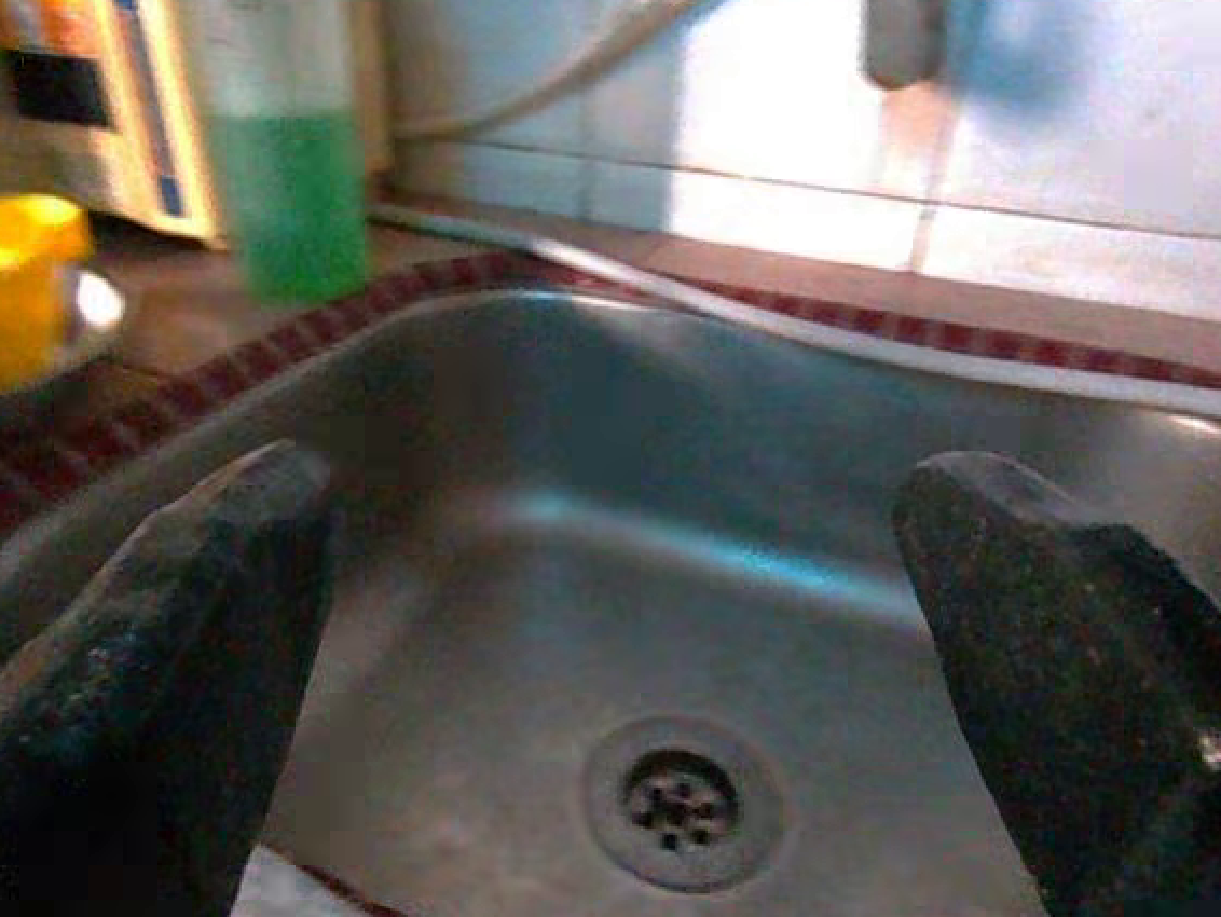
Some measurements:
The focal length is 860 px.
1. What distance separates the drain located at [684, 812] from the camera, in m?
0.362
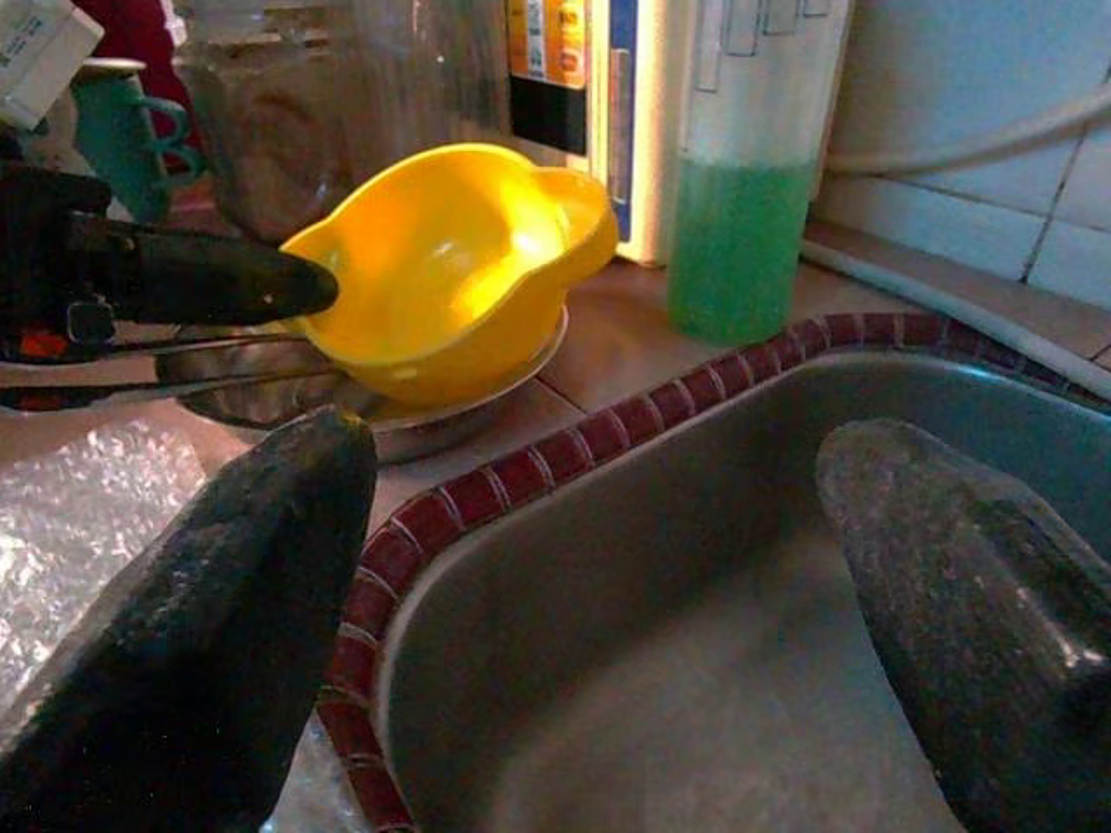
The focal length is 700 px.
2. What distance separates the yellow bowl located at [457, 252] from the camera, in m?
0.304
